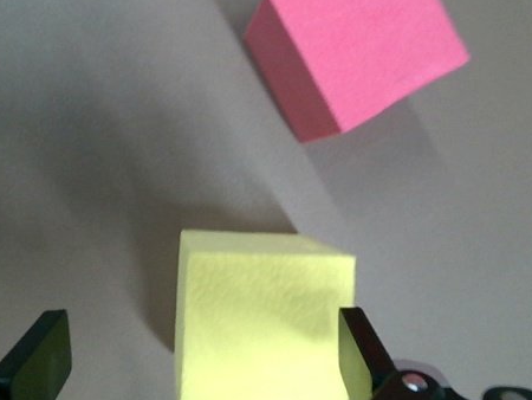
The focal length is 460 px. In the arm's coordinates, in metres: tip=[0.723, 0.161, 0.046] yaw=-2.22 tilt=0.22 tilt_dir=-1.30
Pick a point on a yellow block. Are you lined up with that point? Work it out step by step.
Yellow block: at (260, 295)
Spot straight below the gripper: (205, 315)
Gap right in the image ≈ 0.017 m
Gap up in the image ≈ 0.009 m
Image right, in the arm's axes = (cos(yaw), sin(yaw)) = (cos(-2.22), sin(-2.22)) = (-0.605, -0.797)
Image up, in the arm's axes = (-sin(yaw), cos(yaw)) = (0.797, -0.605)
Move = gap right × image right + gap up × image up = 0.017 × (-0.605, -0.797) + 0.009 × (0.797, -0.605) = (-0.003, -0.019) m
Goal = tip + move = (0.723, 0.161) + (-0.003, -0.019) = (0.720, 0.142) m
Length of the move = √((-0.003)² + (-0.019)²) = 0.019 m
Lined up (within 0.02 m)? 0.019 < 0.02, so yes
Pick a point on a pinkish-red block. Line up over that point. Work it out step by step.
Pinkish-red block: at (355, 33)
Spot straight below the gripper: (205, 315)
Gap right in the image ≈ 0.056 m
Gap up in the image ≈ 0.100 m
Image right, in the arm's axes = (cos(yaw), sin(yaw)) = (cos(-2.22), sin(-2.22)) = (-0.605, -0.797)
Image up, in the arm's axes = (-sin(yaw), cos(yaw)) = (0.797, -0.605)
Move = gap right × image right + gap up × image up = 0.056 × (-0.605, -0.797) + 0.100 × (0.797, -0.605) = (0.046, -0.105) m
Goal = tip + move = (0.723, 0.161) + (0.046, -0.105) = (0.769, 0.056) m
Length of the move = √(0.046² + (-0.105)²) = 0.115 m
Lined up already (within 0.02 m)? 0.115 ≥ 0.02, so no
